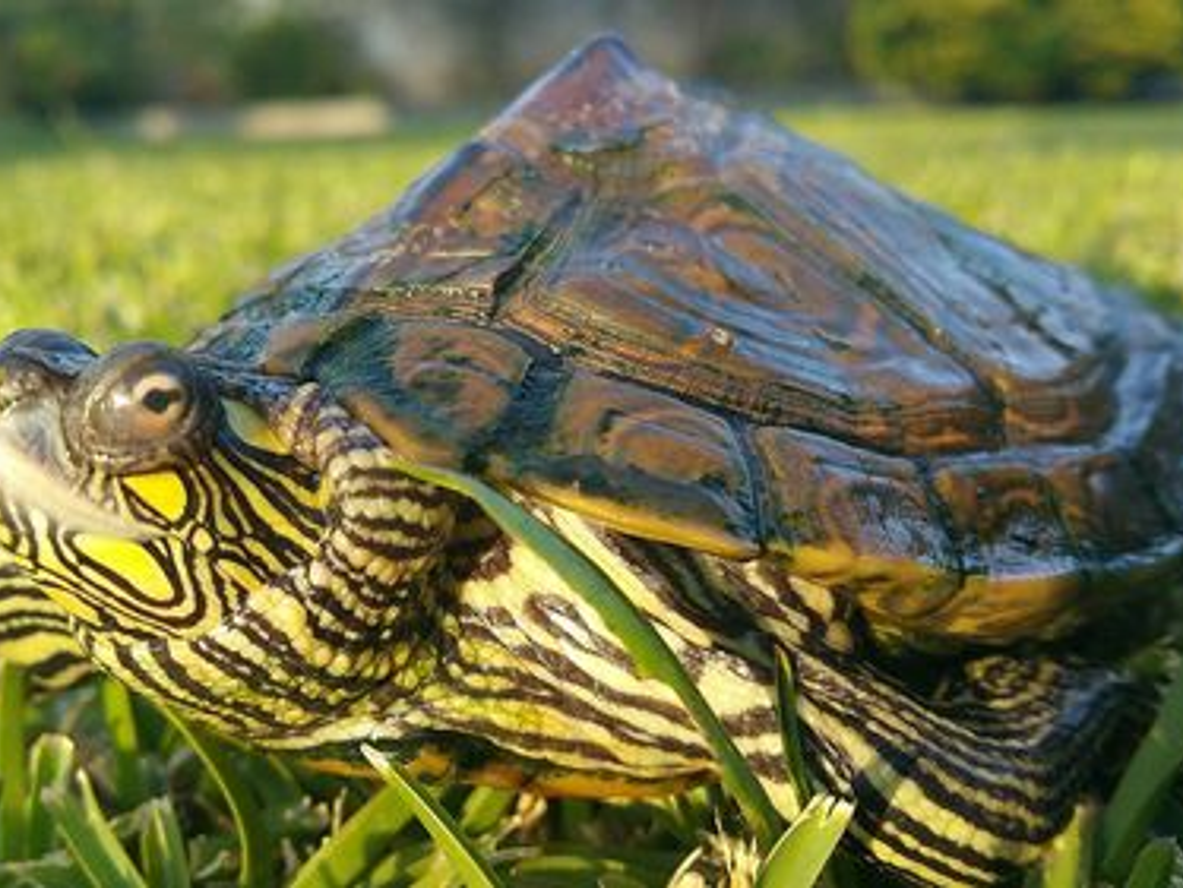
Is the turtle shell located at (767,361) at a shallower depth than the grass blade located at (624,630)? no
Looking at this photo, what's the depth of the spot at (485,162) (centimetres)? roughly 23.8 centimetres
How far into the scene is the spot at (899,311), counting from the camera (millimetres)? roughly 235 millimetres
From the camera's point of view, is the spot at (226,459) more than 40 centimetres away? no
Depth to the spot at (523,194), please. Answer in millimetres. roughly 233 millimetres
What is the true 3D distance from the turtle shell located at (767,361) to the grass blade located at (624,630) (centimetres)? roughly 4.5 centimetres
